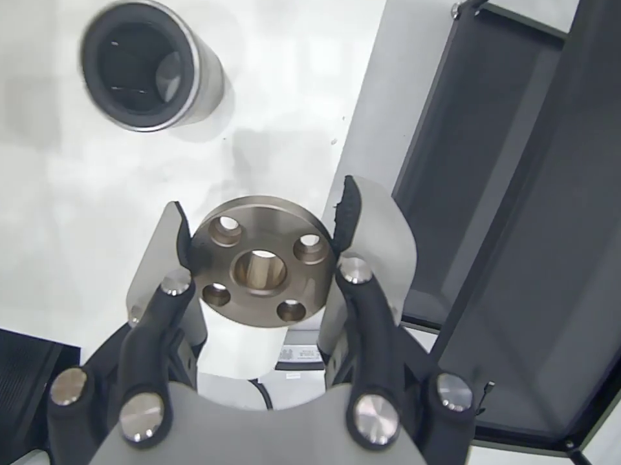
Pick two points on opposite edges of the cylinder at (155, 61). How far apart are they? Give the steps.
Real size ≈ 5.0 cm
Edge pixels: (103, 112), (190, 29)
Apparent size = √((190 − 103)² + (112 − 29)²) = 120 px
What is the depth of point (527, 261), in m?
0.432
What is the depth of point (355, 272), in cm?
8.3
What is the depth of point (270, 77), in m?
0.186
